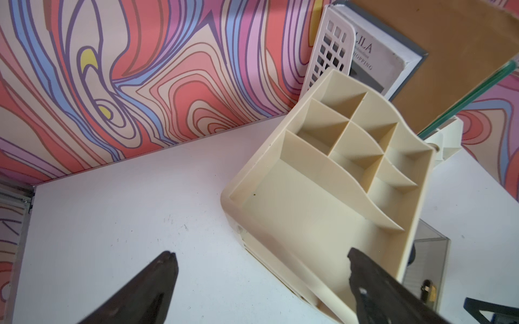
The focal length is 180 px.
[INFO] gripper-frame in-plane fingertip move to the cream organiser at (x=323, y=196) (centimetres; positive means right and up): [+7, -4]
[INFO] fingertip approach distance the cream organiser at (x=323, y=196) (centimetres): 10
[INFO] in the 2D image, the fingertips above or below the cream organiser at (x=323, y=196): below
